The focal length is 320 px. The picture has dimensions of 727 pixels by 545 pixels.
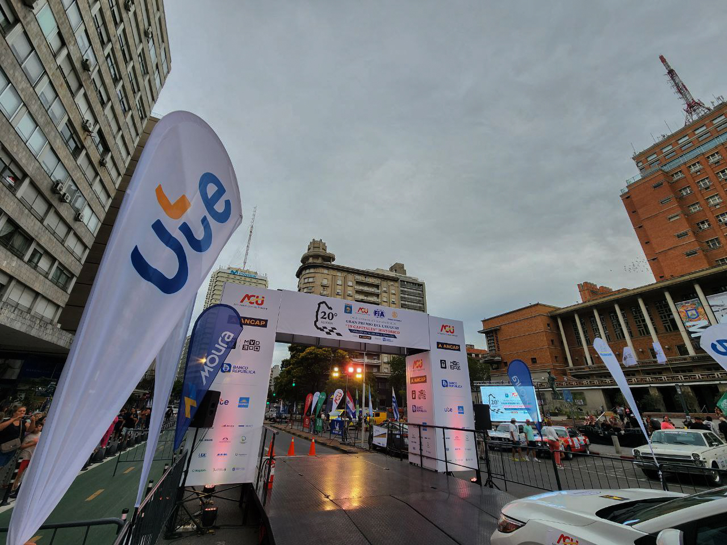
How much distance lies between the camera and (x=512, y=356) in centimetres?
5775

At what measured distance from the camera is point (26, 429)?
29.5 ft

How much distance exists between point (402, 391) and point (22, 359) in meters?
45.2

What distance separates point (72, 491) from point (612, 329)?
6073 centimetres

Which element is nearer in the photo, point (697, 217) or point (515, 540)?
point (515, 540)

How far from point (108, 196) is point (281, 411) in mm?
40576

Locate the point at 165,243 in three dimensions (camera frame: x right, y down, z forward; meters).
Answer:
(-1.35, -0.20, 2.16)

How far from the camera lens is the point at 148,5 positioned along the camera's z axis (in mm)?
26594

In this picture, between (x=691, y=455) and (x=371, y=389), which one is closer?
(x=691, y=455)

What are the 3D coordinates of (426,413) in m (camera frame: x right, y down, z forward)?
(2.18, 4.90, 10.98)

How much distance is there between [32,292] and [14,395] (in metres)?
8.37

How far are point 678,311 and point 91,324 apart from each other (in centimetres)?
5797

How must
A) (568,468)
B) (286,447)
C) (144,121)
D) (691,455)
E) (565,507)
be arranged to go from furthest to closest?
1. (144,121)
2. (286,447)
3. (568,468)
4. (691,455)
5. (565,507)

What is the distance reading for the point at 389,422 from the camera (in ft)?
45.4

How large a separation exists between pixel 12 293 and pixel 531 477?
90.3 feet

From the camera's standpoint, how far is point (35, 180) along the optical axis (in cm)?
1792

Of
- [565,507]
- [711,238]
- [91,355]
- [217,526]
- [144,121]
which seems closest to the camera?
[91,355]

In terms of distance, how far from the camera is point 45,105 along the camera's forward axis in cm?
1783

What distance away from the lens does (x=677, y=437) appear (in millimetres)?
10820

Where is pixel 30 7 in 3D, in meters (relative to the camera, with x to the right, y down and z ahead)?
(-16.18, -12.89, 15.37)

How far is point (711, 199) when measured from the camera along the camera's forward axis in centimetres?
4666

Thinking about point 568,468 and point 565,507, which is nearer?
point 565,507

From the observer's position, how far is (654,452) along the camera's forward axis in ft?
33.7
